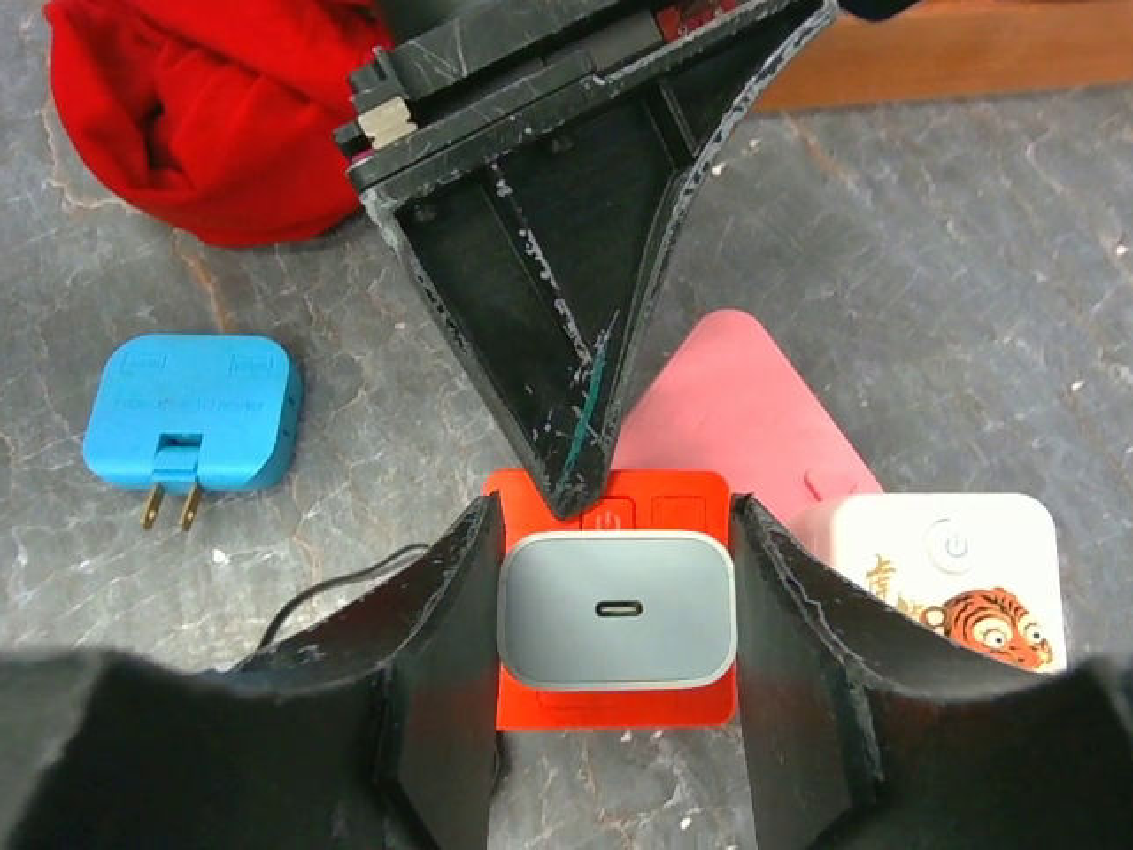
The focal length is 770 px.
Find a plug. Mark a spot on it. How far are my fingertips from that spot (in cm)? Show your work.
Where the fingertips would meet: pixel (623, 514), depth ≈ 15.0 cm
Plug: pixel (195, 415), depth ≈ 26.5 cm
Ahead = object depth - fingertip depth = 26.5 - 15.0 = 11.5 cm
Right of the fingertips ≈ -15.1 cm
Down from the fingertips ≈ -2.1 cm
Total distance = √(ahead² + right² + down²) = √(11.5² + (-15.1)² + (-2.1)²) = 19.1 cm
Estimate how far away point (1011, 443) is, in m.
0.301
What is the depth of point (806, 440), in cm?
24.8
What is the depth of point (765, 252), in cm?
32.9
